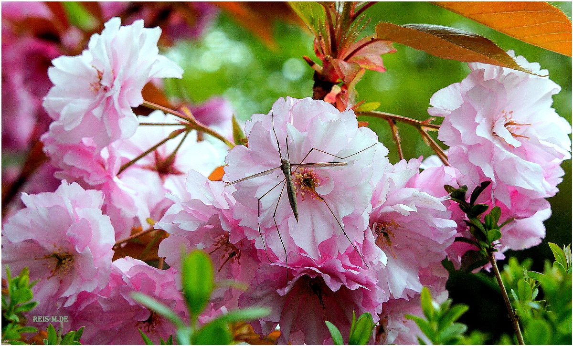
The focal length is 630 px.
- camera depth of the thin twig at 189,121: 22.1 cm
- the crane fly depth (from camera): 18.1 cm
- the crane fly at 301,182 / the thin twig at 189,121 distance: 5.9 cm
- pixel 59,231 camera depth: 19.4 cm
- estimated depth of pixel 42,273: 19.8 cm
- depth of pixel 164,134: 25.0 cm
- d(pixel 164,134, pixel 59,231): 6.9 cm
